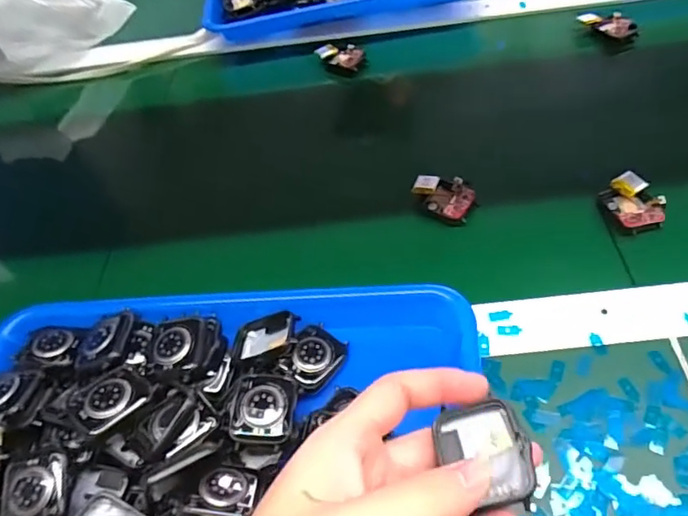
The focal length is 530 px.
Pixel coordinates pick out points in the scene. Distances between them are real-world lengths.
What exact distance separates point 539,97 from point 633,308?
2.795 ft

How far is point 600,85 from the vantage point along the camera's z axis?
1.05 metres

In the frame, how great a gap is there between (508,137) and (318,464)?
1.05 metres

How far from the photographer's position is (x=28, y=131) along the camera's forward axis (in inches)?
28.48

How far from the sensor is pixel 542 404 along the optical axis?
1.056 feet

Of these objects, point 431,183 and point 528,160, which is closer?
point 431,183

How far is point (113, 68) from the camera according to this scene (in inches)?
25.19

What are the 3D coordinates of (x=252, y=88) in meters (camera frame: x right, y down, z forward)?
(-0.119, -0.224, 0.712)

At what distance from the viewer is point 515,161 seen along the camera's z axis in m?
1.13

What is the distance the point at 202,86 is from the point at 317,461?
650mm

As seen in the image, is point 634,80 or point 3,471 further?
point 634,80

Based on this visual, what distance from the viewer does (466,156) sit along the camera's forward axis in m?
1.15

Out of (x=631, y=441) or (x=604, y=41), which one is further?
(x=604, y=41)

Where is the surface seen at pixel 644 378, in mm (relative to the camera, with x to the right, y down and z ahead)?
(190, 77, 320)

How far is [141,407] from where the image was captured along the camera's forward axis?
0.32m

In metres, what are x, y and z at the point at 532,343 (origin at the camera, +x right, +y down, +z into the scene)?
(0.128, 0.058, 0.349)

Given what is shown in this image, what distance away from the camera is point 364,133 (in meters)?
1.01

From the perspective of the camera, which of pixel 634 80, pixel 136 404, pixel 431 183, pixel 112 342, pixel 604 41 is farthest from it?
pixel 634 80

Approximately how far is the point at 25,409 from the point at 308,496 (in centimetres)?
24.0

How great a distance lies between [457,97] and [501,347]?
33.89 inches

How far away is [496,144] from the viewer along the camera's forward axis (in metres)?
1.13

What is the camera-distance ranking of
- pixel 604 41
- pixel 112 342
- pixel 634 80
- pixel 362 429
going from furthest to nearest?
pixel 634 80 > pixel 604 41 > pixel 112 342 > pixel 362 429

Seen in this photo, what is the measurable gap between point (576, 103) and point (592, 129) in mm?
65
